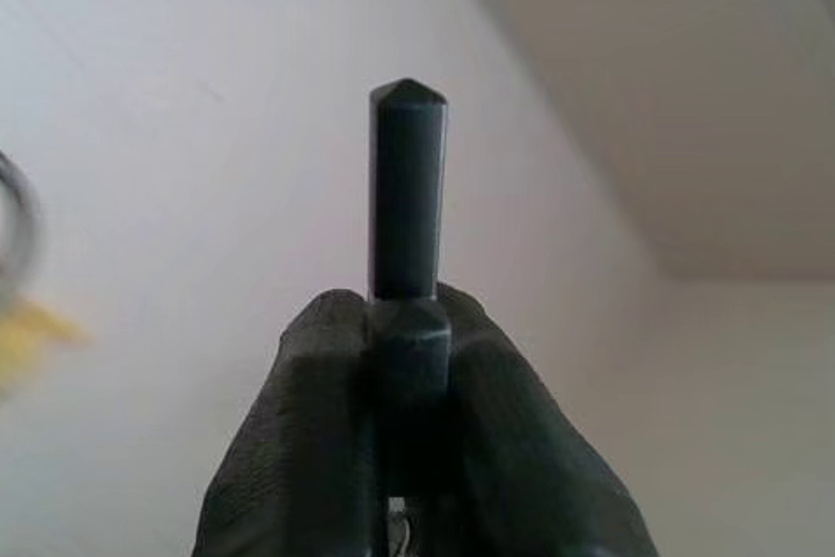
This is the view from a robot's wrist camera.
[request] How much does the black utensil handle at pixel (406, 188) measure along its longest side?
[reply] Approximately 2.4 centimetres.
